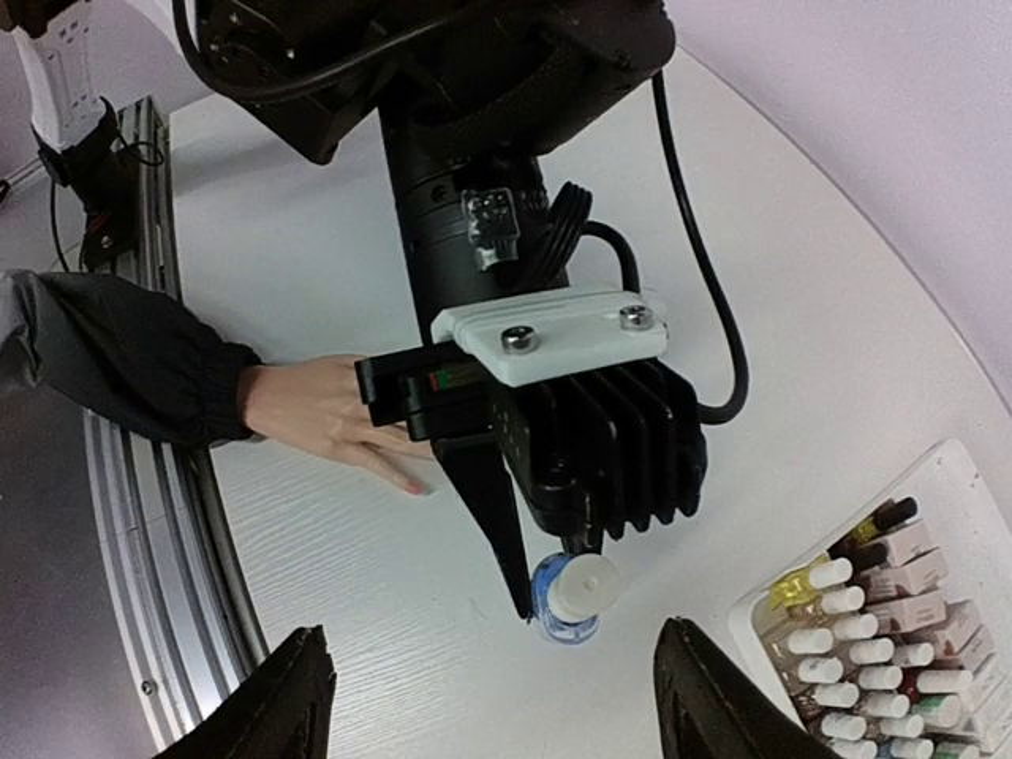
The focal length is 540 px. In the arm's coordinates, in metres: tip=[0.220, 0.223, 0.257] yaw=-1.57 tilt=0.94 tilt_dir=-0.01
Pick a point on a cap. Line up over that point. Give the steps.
Cap: at (585, 589)
Going straight down, the gripper lands at: (491, 645)
Error right in the image ≈ 0.029 m
Error up in the image ≈ 0.017 m
Image right, in the arm's axes = (cos(yaw), sin(yaw)) = (cos(-1.57), sin(-1.57)) = (0.001, -1.000)
Image up, in the arm's axes = (-sin(yaw), cos(yaw)) = (1.000, 0.001)
Move = error right × image right + error up × image up = 0.029 × (0.001, -1.000) + 0.017 × (1.000, 0.001) = (0.017, -0.029) m
New position = tip + move = (0.220, 0.223) + (0.017, -0.029) = (0.237, 0.194) m
Length of the move = √(0.017² + (-0.029)²) = 0.034 m
Lined up before moving (within 0.02 m)? 0.034 ≥ 0.02, so no
